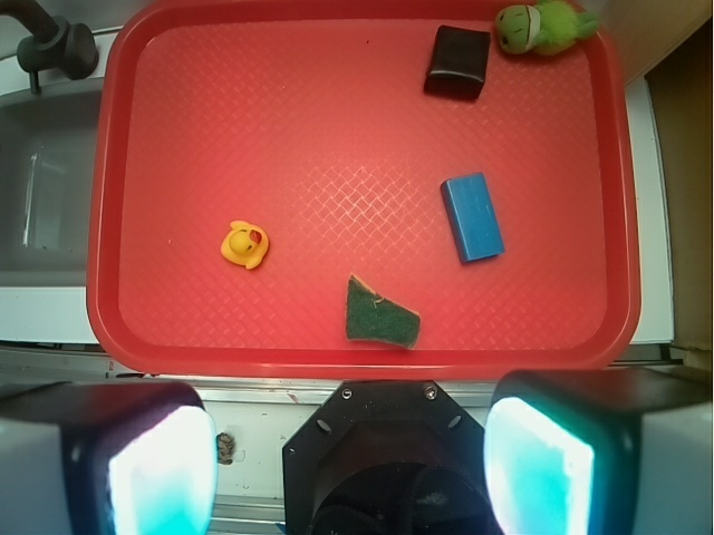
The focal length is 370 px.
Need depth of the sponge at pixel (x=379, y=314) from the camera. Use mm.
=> 241 millimeters
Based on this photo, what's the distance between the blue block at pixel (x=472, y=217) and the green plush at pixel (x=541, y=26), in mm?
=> 153 millimeters
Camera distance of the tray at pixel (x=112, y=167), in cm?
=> 27.6 centimeters
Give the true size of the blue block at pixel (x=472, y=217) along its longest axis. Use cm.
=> 6.0 centimeters
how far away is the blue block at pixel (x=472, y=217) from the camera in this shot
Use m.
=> 0.256 meters
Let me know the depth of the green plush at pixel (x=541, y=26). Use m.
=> 0.252 meters
